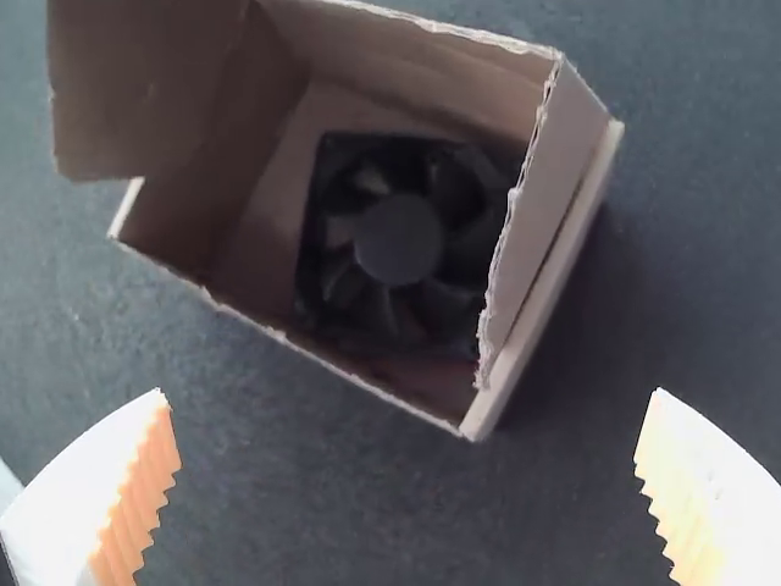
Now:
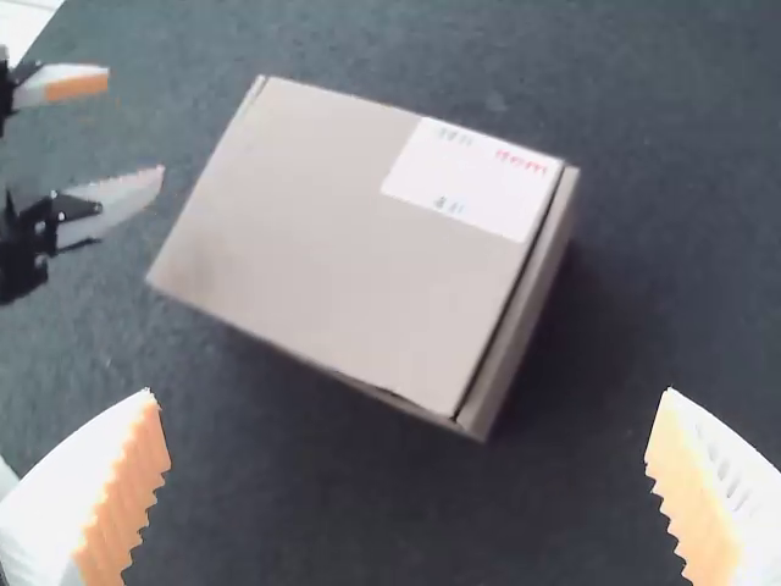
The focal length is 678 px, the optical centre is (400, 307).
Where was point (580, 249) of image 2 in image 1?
[612, 215]
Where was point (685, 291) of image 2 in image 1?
[727, 272]
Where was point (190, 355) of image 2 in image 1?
[164, 313]
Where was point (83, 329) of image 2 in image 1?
[52, 279]
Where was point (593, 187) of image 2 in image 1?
[631, 144]
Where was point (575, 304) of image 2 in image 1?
[604, 278]
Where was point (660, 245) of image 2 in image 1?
[703, 218]
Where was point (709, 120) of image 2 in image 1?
[760, 81]
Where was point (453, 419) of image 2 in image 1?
[458, 426]
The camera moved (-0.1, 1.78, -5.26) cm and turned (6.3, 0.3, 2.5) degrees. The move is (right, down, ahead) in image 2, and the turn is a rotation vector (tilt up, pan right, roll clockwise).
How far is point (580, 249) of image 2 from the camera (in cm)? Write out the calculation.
Match in image 1: (612, 215)
Lens distortion: too large to triangulate
Depth by eye: about 36.8 cm
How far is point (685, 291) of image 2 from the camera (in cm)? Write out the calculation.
Match in image 1: (727, 272)
Lens distortion: too large to triangulate
Depth by eye: about 35.0 cm
